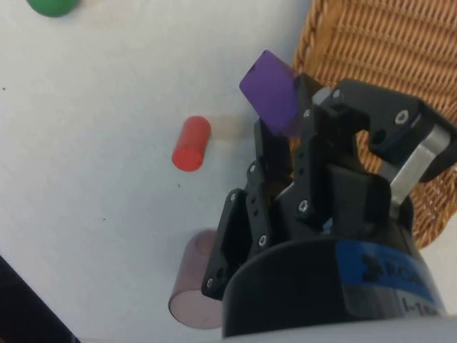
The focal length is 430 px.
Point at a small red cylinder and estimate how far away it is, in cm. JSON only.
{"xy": [188, 156], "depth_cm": 39.6}
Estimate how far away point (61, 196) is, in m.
0.521
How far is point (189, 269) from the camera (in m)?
0.475
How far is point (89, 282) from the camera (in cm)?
61.4
